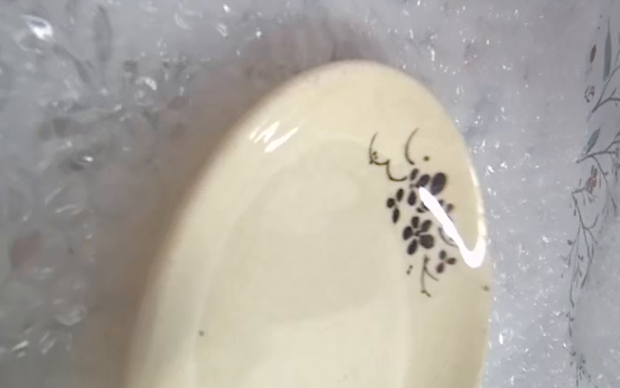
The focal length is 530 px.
In terms of distance to the camera, which is greater: the point at column 333, row 256 or the point at column 137, row 69? point at column 333, row 256
quick q: the point at column 399, row 266 under 40 centimeters from the cam? (Y/N) Y.
Work out how far the point at column 333, row 256 is from the point at column 399, row 266. (Unit: centimetres) 3.3
Let me know whether the point at column 112, row 55 is farther from the camera than 4.1 centimeters. (Y/N) Y.
